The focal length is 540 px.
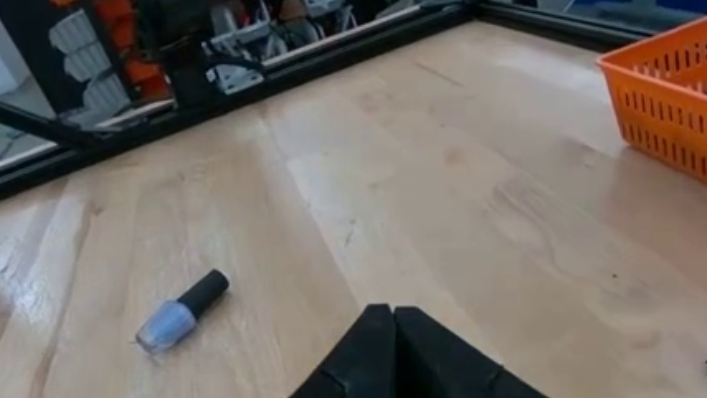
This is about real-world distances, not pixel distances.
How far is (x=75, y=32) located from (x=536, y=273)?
8.235ft

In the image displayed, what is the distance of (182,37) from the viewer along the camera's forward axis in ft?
2.014

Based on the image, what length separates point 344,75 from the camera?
664mm

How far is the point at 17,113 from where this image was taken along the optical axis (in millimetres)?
621

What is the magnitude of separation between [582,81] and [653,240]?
22.5 cm

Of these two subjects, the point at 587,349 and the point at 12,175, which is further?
the point at 12,175

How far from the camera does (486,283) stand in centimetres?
28.3

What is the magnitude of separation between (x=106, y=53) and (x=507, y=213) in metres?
2.400

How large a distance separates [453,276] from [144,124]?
1.582ft

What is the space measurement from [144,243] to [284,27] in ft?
6.090

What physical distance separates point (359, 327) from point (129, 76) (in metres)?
2.525

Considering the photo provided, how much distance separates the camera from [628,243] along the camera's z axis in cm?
28.1

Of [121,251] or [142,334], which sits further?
[121,251]

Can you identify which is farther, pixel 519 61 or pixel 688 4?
pixel 688 4

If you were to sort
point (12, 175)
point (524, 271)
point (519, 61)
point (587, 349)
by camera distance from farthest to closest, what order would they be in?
point (12, 175)
point (519, 61)
point (524, 271)
point (587, 349)

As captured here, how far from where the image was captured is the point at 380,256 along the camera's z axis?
32.8cm

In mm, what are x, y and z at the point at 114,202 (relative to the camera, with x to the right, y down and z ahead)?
(-232, 3, 517)

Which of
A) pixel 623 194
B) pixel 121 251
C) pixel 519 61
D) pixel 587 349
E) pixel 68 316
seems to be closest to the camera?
pixel 587 349

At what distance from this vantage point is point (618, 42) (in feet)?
1.583

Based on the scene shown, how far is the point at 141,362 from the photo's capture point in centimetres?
30.0

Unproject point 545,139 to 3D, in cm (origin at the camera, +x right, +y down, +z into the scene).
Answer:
(13.8, -4.2, 39.8)

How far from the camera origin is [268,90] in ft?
2.206

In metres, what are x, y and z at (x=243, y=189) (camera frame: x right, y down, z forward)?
(-0.095, -0.008, 0.464)
